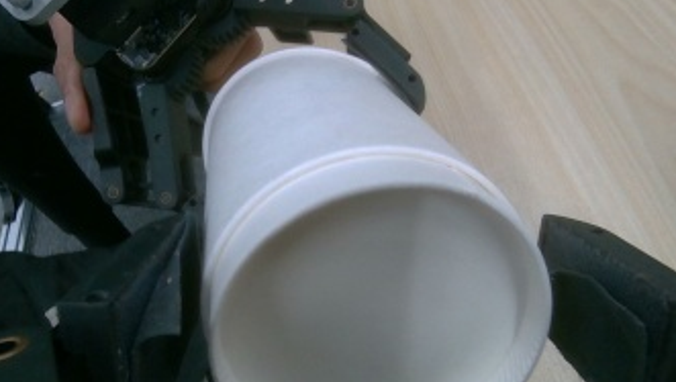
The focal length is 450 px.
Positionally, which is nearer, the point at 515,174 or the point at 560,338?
the point at 560,338

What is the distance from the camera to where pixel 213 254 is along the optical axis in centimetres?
8.1

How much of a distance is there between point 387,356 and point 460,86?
23.1cm

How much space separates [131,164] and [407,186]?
142 millimetres

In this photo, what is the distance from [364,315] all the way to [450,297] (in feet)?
0.055

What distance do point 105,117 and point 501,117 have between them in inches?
8.36

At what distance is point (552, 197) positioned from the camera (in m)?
0.237

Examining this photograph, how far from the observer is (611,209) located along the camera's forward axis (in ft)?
0.745

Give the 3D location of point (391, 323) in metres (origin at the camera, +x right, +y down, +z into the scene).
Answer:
(0.010, 0.026, 0.086)

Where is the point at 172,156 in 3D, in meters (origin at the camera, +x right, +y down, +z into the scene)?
(-0.062, -0.013, 0.166)

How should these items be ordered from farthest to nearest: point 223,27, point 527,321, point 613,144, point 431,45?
point 431,45 > point 613,144 > point 223,27 > point 527,321

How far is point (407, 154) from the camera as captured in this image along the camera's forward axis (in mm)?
65

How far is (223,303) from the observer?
0.077m

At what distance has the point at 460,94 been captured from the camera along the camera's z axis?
0.283 metres

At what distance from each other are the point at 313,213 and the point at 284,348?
0.124 ft

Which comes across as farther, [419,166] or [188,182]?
[188,182]

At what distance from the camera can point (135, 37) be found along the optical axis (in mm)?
158

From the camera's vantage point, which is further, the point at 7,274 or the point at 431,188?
the point at 7,274

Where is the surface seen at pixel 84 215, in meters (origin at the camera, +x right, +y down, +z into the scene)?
(-0.267, 0.026, 0.457)

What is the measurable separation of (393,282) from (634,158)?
0.216 m

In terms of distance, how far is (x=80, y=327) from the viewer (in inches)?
2.30

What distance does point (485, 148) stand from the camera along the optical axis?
0.853 ft

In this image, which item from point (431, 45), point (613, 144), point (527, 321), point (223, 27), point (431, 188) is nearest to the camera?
point (431, 188)
